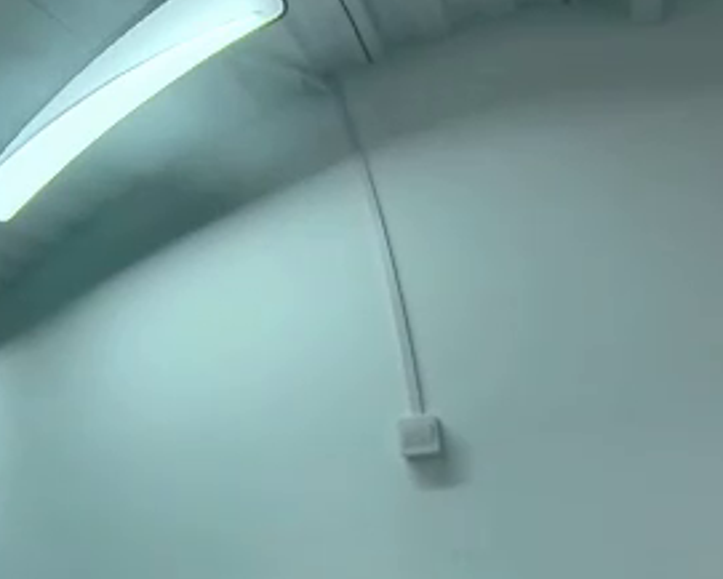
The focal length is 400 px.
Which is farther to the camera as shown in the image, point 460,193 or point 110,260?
point 110,260

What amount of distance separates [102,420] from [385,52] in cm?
168.2

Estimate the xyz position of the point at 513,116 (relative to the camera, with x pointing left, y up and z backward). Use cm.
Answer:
(-44.2, 49.8, -120.3)

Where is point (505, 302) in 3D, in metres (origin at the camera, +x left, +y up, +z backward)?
(-0.338, -0.023, -0.990)

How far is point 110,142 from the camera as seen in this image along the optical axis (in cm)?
143.8

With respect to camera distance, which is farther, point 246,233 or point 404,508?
point 246,233

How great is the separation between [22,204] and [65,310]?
645 millimetres

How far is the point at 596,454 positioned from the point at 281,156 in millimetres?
1254

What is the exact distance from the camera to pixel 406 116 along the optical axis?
1316 mm

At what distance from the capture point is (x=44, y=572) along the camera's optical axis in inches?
38.93

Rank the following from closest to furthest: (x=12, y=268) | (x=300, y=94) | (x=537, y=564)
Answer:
(x=537, y=564) → (x=300, y=94) → (x=12, y=268)

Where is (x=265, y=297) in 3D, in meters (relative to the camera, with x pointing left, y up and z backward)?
(0.280, -0.018, -1.193)

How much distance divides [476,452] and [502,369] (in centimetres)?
19.3

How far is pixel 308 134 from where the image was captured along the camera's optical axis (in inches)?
55.76

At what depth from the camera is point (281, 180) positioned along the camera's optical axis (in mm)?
1367

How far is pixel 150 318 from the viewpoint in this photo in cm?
131.4

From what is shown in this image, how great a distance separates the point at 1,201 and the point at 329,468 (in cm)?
136.6

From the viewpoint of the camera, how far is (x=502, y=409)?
887 millimetres

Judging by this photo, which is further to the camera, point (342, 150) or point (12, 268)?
point (12, 268)

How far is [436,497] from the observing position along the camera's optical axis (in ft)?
2.747

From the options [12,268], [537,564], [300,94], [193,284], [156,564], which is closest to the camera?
[537,564]

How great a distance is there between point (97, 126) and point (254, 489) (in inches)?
43.92

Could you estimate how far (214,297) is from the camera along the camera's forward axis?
125.5 cm
